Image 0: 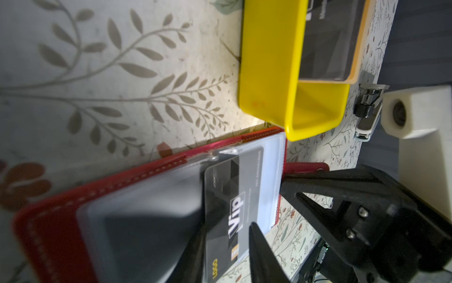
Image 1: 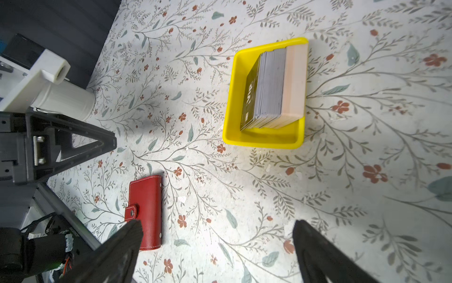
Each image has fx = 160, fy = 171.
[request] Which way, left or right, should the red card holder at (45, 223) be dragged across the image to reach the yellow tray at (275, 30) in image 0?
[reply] right
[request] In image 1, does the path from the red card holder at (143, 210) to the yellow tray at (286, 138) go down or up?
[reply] up
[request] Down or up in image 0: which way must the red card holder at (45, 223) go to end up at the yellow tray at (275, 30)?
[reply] up
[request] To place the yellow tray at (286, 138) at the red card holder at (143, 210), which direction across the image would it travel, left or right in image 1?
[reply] left
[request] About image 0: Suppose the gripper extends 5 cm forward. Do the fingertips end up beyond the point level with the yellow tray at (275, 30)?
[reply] Yes
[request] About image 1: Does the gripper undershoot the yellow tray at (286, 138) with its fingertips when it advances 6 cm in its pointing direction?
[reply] Yes
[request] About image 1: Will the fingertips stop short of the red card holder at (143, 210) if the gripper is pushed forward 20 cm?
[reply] No
